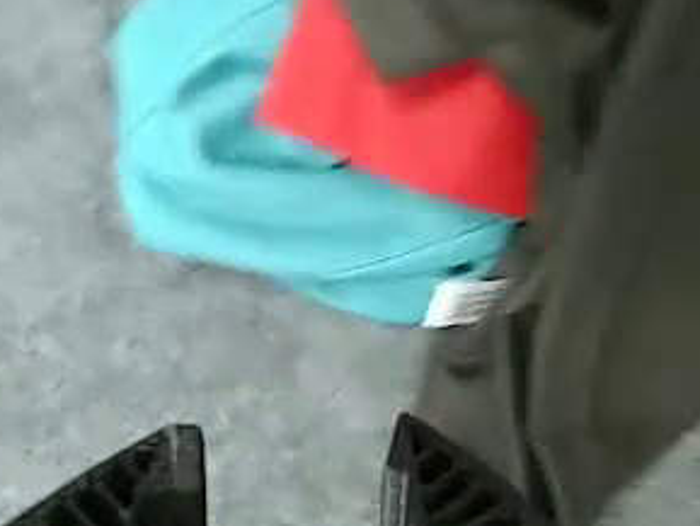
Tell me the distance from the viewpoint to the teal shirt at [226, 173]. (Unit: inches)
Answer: ~10.6 in
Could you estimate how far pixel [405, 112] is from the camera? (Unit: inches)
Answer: ~10.0 in
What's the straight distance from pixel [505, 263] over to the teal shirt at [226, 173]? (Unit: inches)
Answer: ~2.8 in
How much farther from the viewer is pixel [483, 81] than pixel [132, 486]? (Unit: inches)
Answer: ~5.1 in
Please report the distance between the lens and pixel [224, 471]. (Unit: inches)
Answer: ~10.8 in
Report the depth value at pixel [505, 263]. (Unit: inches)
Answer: ~10.7 in
